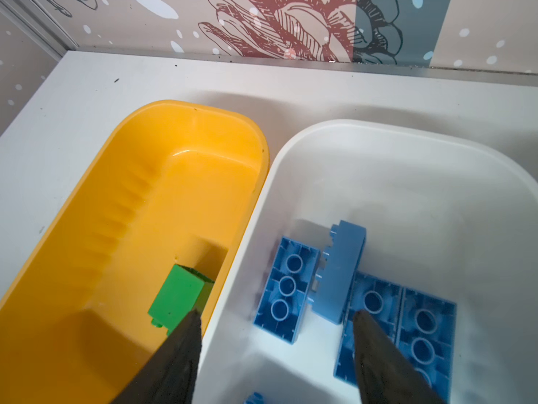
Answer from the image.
As viewed from the wrist camera, by how much is the yellow tub at [140, 125] above or below the gripper's line? (Unit: m) Number only. Positive means down.
=> -0.024
My hand camera: how far up or down to the white tub at [421, 144] from my aim? (Unit: m) Number only. Count down as positive.
=> -0.033
Is the green lego at [179, 299] within a radius of 0.053 meters around the gripper fingertips?
=> nope
How big is the sideways gap from the hand to the white tub at [421, 144], and which way? (Unit: m) Number only. Count right as positive.
=> 0.100
